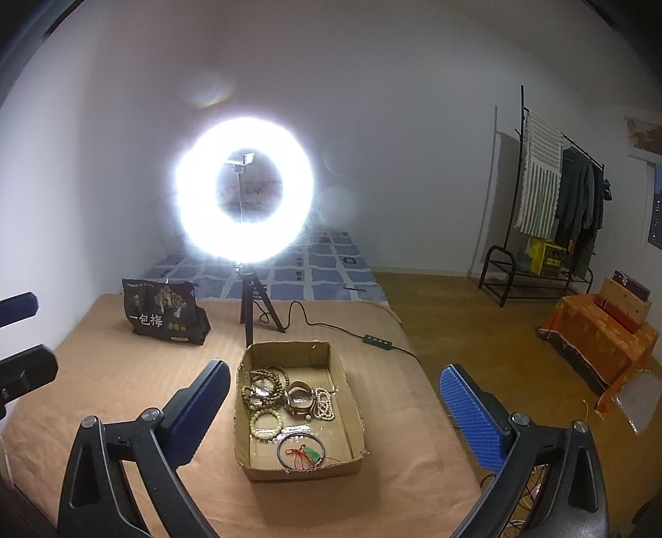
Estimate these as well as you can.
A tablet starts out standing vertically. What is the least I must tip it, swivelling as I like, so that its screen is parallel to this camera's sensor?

20 deg.

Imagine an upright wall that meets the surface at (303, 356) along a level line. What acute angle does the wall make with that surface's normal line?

83 deg.

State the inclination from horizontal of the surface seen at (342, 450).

2 deg.

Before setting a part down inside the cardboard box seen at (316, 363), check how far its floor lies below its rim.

57 mm.

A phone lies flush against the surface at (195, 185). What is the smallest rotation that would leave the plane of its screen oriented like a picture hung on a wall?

12 deg.

